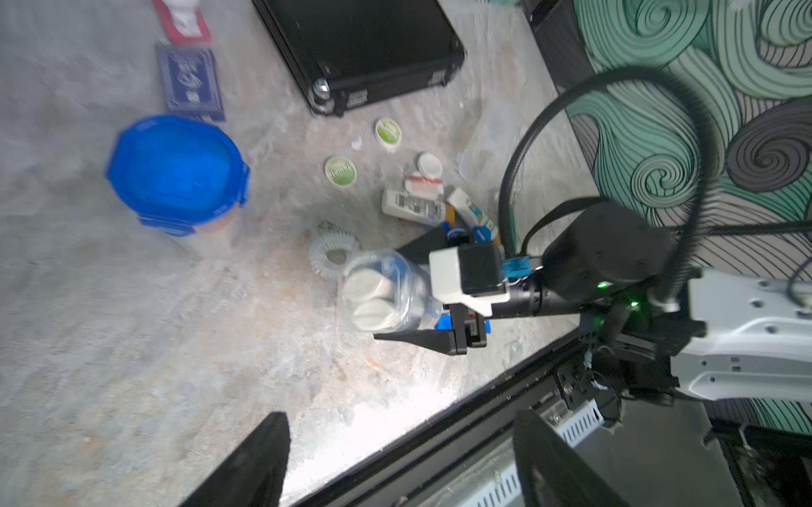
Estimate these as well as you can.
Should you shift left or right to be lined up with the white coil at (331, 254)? left
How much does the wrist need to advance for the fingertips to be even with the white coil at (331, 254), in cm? 29.1cm
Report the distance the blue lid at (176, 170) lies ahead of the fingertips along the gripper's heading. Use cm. 16.2cm
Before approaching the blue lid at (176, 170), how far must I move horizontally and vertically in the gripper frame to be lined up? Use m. left by 0.172m, then up by 0.046m
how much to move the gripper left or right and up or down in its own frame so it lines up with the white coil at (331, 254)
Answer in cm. left by 9.4cm, then down by 8.5cm
